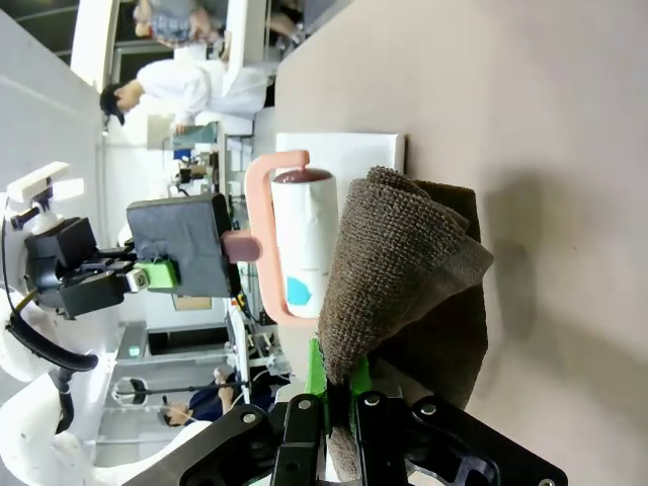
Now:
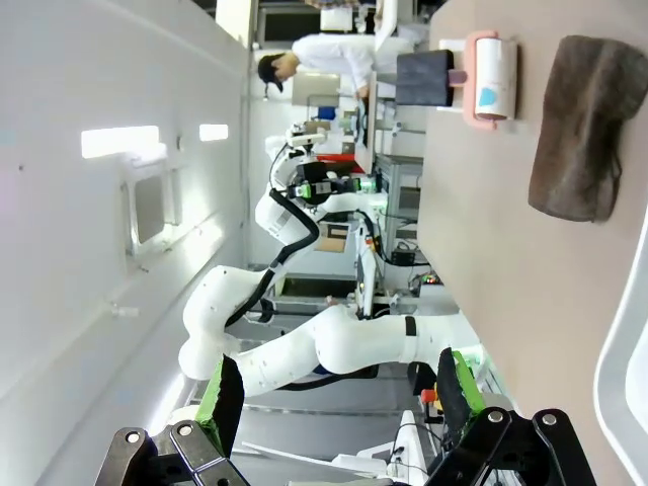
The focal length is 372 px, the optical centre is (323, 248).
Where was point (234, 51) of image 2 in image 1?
[87, 97]
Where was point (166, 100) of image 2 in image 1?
[16, 161]
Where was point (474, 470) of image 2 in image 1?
on the gripper
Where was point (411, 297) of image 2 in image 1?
hidden
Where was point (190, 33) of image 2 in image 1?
[41, 83]
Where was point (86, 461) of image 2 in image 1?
out of view
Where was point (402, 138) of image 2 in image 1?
hidden
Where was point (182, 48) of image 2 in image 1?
[32, 100]
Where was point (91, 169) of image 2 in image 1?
out of view
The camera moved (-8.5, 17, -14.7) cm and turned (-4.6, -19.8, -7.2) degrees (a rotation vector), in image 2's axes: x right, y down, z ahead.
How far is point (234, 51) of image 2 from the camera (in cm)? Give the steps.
Match in image 1: (87, 97)
Lens distortion: too large to triangulate
Estimated depth ≈ 452.7 cm
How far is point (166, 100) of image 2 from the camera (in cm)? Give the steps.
Match in image 1: (16, 161)
Lens distortion: too large to triangulate
Estimated depth ≈ 296.1 cm
